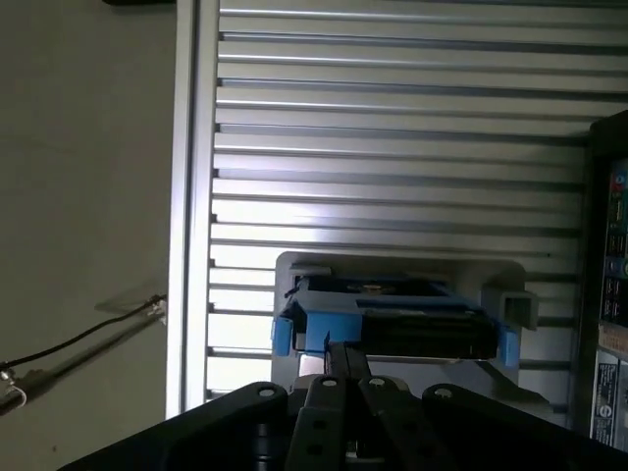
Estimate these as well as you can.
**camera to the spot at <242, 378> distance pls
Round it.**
The depth of the spot at <242, 378> is 13 in.

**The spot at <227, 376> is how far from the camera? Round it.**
The spot at <227, 376> lies at roughly 14 in from the camera.

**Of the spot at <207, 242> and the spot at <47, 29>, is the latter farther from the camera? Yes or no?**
Yes

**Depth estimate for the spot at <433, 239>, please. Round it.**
By my estimate, the spot at <433, 239> is 13 in from the camera.

